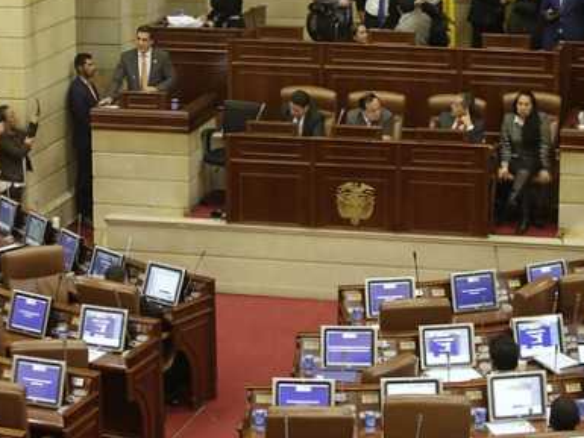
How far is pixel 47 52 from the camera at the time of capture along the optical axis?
17702mm

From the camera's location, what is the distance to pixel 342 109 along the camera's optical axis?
686 inches

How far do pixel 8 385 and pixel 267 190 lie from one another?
582cm

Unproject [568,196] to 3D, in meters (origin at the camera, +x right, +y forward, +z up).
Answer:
(2.37, 16.02, 0.20)

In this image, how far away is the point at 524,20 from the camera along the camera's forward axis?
18707 mm

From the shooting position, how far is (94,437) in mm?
11662

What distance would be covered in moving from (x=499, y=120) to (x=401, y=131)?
1324mm

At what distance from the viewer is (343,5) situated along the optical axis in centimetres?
1846

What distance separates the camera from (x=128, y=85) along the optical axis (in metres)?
17.9

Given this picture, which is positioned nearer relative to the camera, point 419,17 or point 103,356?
point 103,356

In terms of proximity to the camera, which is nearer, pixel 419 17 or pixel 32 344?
pixel 32 344

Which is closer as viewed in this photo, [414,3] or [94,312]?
[94,312]

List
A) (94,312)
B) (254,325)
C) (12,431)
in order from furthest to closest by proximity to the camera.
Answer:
1. (254,325)
2. (94,312)
3. (12,431)

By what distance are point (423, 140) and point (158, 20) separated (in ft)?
17.8

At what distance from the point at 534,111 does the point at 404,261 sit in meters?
1.74

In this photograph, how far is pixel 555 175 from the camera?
16.5 metres

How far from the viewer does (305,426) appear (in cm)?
1059

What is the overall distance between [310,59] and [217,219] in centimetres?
200

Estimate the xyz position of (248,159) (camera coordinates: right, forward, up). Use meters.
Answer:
(-0.39, 16.33, 0.52)

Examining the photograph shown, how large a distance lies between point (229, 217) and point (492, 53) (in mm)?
2908

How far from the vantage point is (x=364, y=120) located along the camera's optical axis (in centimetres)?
1643

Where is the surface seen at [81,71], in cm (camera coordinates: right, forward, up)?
(-206, 1822, 144)

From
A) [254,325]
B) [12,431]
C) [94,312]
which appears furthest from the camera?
[254,325]
